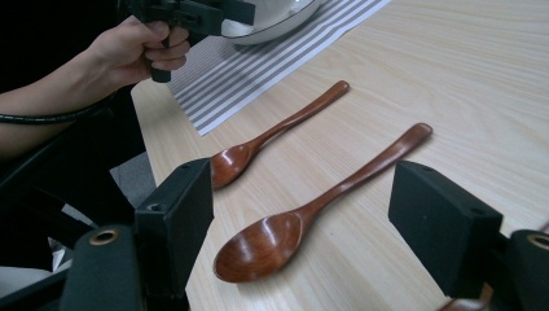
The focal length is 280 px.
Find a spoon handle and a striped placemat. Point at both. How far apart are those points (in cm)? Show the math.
Spoon handle: at (420, 131), depth ≈ 20.8 cm
Striped placemat: at (229, 71), depth ≈ 42.0 cm
Offset across the image ≈ 20.5 cm
Depth offset = 42.0 − 20.8 = 21.2 cm
Total distance = √(offset across the image² + depth offset²) = √(20.5² + 21.2²) = 29.5 cm
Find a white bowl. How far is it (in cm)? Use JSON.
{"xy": [241, 34], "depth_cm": 43.1}
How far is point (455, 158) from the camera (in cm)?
19.1
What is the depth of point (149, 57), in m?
0.338
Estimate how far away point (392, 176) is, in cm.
20.1
